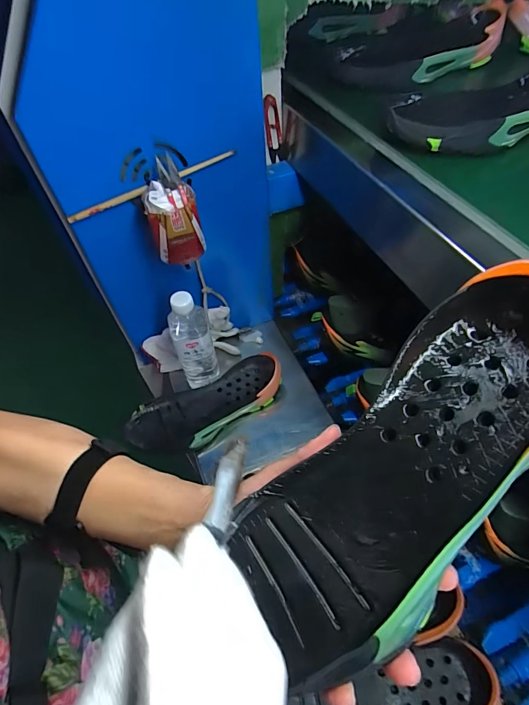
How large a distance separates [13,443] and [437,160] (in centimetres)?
50.2

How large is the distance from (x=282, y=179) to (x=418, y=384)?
0.443m

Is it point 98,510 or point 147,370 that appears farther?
point 147,370

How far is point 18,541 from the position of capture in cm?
32.4

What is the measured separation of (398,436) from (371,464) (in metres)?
0.023

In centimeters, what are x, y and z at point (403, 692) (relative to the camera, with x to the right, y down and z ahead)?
(15.4, 37.7, 42.6)

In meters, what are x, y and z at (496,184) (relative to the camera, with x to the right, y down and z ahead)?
(0.277, -0.200, 0.459)

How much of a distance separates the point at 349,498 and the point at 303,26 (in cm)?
75.8

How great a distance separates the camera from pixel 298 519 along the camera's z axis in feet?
0.801

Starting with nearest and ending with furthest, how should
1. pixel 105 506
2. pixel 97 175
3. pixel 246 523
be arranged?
1. pixel 246 523
2. pixel 105 506
3. pixel 97 175

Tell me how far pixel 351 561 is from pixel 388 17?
845 millimetres

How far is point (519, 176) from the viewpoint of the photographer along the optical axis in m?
0.462

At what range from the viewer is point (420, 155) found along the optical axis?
43.0cm

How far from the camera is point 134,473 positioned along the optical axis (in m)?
0.310

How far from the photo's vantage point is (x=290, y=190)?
1.937ft

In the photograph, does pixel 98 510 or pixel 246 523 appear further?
pixel 98 510

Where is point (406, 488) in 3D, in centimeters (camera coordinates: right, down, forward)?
(7.9, 7.6, 21.5)

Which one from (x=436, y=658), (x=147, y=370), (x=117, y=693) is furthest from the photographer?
(x=147, y=370)

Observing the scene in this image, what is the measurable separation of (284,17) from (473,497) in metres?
0.543

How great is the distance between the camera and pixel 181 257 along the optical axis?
51.7cm

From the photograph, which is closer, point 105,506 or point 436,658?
point 105,506

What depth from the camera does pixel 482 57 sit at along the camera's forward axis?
1.846ft

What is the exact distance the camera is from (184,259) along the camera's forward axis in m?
0.523
